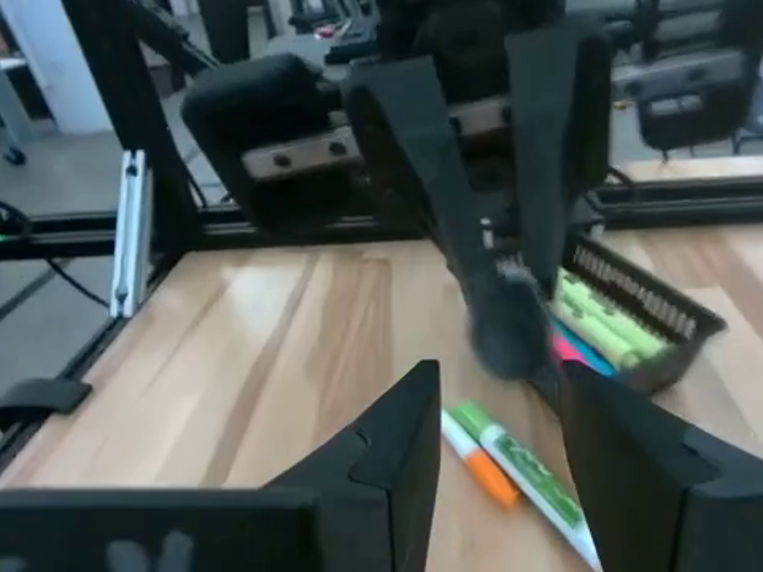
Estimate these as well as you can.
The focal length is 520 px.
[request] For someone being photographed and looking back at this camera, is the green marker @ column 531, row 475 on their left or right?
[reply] left
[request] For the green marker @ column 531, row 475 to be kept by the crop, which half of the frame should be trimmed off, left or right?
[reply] left
